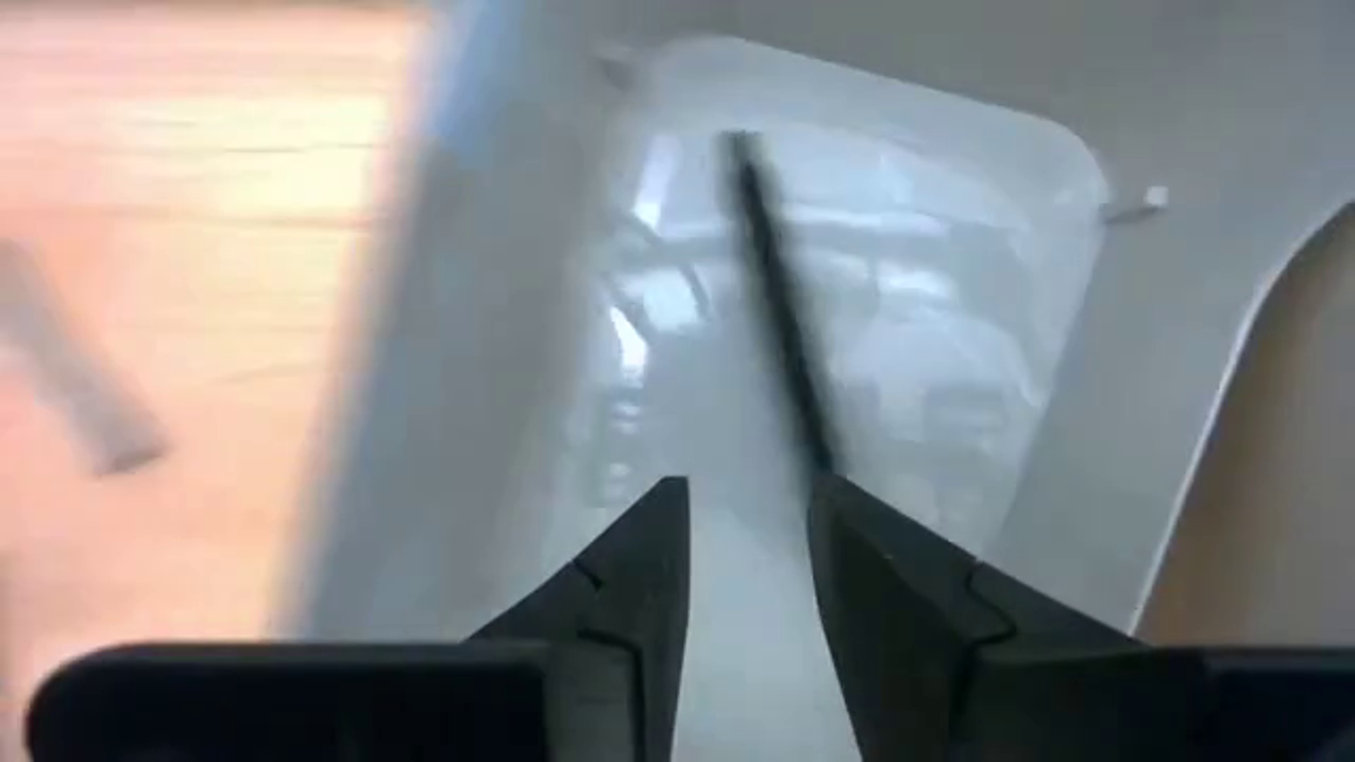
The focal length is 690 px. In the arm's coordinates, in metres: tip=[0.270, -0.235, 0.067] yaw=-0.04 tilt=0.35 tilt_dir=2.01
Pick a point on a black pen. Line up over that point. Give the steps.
Black pen: pixel (771, 318)
Where the gripper would land: (766, 443)
Gap right in the image: about 0.002 m
Gap up in the image: about 0.032 m
Image right, in the arm's axes = (cos(yaw), sin(yaw)) = (cos(-0.04), sin(-0.04)) = (0.999, -0.040)
Image up, in the arm's axes = (-sin(yaw), cos(yaw)) = (0.040, 0.999)
Move = gap right * image right + gap up * image up = 0.002 * (0.999, -0.040) + 0.032 * (0.040, 0.999) = (0.003, 0.032) m
Goal = tip + move = (0.270, -0.235) + (0.003, 0.032) = (0.273, -0.203) m
Length of the move = sqrt(0.003^2 + 0.032^2) = 0.032 m
Already lined up (within 0.02 m)? 0.032 >= 0.02, so no
